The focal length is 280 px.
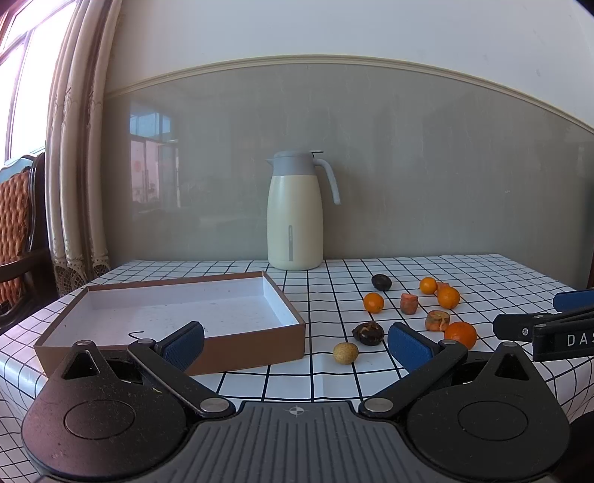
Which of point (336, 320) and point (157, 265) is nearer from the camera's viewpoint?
point (336, 320)

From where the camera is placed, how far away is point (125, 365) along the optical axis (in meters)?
0.078

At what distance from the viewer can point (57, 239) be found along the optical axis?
591 millimetres

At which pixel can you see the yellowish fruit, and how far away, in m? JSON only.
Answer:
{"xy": [346, 352], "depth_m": 0.281}

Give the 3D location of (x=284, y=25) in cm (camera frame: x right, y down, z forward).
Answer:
(-3.7, -64.2, 64.5)

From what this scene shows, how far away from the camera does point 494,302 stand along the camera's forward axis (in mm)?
407

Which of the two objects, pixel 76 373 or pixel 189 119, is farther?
pixel 189 119

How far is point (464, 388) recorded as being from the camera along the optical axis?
2.33 inches

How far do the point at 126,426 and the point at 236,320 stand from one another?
360 mm

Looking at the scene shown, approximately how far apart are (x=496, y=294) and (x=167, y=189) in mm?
845

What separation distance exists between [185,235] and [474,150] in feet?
2.901

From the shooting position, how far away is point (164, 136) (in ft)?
2.290

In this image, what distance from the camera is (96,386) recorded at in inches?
2.18

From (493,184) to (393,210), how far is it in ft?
1.182

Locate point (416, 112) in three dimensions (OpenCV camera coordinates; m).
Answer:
(0.334, -0.367, 0.675)

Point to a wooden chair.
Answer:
(16,238)

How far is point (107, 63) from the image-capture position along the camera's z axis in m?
0.599

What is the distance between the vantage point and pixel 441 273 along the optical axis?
0.583 meters

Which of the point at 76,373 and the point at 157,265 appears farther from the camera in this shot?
the point at 157,265
